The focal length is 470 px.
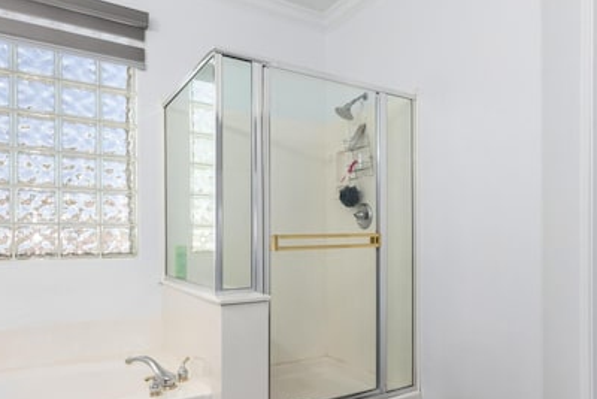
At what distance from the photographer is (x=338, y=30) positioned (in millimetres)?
3342

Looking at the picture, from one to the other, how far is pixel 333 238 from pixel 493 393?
40.8 inches

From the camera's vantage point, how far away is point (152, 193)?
9.16 ft

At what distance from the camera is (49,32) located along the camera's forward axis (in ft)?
8.37

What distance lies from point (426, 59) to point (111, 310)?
219 cm

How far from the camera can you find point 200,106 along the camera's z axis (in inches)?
89.2

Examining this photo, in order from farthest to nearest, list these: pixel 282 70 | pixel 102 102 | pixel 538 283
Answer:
pixel 102 102
pixel 282 70
pixel 538 283

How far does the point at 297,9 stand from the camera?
3.32 metres

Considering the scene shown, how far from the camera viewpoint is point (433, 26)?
2455mm

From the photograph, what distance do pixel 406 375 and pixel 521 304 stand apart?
83 centimetres

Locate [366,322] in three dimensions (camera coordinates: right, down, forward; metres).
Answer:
(0.37, 0.67, 2.52)

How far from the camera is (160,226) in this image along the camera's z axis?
2.80 m

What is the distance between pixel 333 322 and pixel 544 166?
1.37 meters

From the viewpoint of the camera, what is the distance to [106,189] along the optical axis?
2715 millimetres

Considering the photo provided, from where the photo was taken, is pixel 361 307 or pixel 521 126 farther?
pixel 361 307

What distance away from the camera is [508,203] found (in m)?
1.99

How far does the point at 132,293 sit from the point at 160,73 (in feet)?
4.18

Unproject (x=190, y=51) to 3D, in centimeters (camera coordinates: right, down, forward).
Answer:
(-65, -90, 295)

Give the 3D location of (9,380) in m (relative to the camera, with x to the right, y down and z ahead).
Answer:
(-1.31, 0.83, 2.26)

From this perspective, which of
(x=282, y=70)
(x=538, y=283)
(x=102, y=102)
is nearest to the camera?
(x=538, y=283)

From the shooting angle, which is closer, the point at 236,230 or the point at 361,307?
the point at 236,230

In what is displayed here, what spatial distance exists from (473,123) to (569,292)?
3.16 feet

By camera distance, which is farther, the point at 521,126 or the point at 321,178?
the point at 321,178
